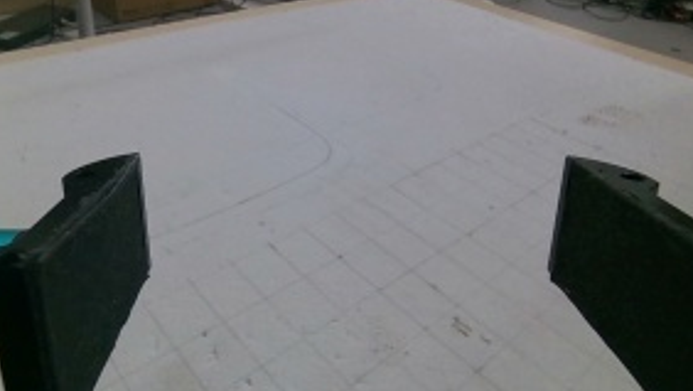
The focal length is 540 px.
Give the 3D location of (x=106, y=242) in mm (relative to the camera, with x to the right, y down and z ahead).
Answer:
(-37, 7, 80)

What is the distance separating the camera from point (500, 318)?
0.22m

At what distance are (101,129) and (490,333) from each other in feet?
0.76

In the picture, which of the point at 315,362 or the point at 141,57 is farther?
the point at 141,57

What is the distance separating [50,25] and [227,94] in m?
2.07

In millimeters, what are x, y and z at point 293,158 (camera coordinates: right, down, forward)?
(-30, -21, 293)

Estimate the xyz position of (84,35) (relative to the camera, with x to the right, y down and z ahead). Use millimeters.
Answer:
(-938, -571, 1798)

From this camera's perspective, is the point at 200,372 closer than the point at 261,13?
Yes

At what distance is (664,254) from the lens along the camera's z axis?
0.08 metres

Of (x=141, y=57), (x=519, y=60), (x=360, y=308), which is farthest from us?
(x=519, y=60)

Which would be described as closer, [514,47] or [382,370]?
[382,370]

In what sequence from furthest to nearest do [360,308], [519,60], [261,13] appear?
[261,13] → [519,60] → [360,308]

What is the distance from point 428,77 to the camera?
40.7cm

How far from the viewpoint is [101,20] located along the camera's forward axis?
2.17 meters

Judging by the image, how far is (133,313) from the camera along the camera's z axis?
0.20 metres

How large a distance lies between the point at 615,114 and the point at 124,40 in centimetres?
37.1

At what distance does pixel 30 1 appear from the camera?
2089 mm

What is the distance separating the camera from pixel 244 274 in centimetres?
21.8

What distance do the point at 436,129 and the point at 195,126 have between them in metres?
0.15

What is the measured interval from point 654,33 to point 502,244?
3.08 meters

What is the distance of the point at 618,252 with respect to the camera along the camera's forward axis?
0.284 feet

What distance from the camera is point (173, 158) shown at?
280 mm

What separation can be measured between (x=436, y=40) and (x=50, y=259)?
0.45 metres
